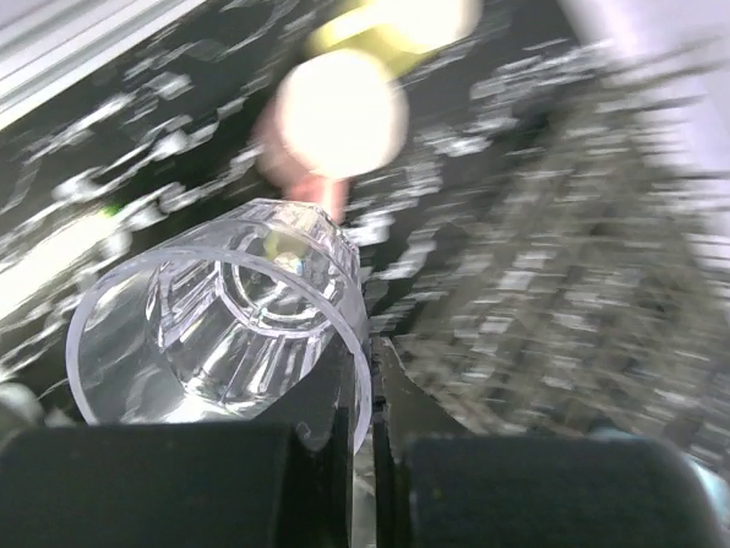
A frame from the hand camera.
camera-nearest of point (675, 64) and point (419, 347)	point (419, 347)
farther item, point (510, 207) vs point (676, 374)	point (676, 374)
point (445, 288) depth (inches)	19
